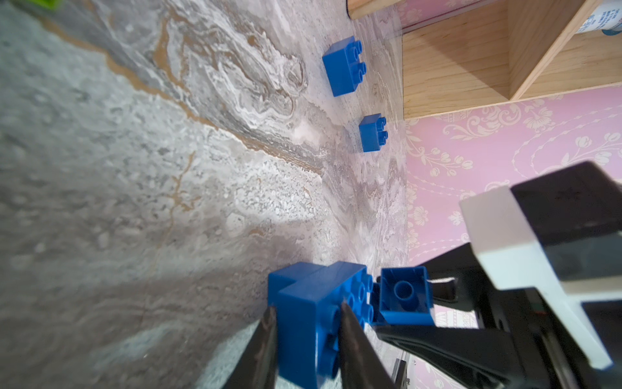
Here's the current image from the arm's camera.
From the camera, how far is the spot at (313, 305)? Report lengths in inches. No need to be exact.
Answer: 3
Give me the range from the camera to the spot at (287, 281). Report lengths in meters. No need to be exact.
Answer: 0.11
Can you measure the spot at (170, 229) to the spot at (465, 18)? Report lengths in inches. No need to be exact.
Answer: 27
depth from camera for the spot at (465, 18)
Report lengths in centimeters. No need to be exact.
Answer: 48
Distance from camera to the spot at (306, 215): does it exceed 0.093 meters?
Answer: Yes
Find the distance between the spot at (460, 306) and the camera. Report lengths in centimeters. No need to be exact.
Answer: 17
